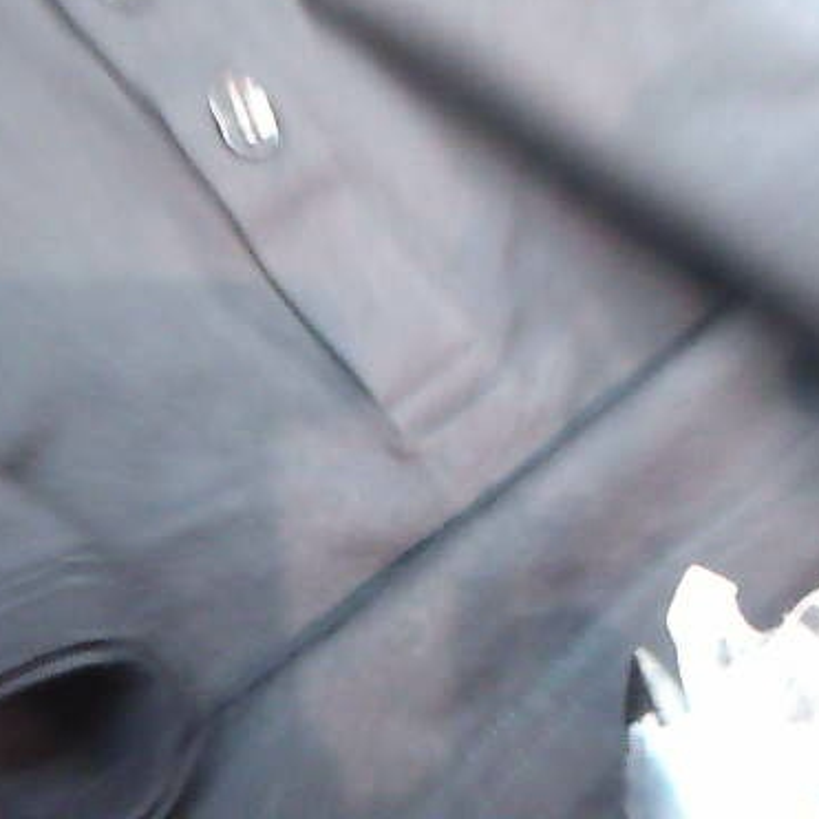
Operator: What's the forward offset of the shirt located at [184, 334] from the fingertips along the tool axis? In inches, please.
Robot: 3.4 inches
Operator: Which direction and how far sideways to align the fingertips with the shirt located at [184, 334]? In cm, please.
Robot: 2.2 centimeters left
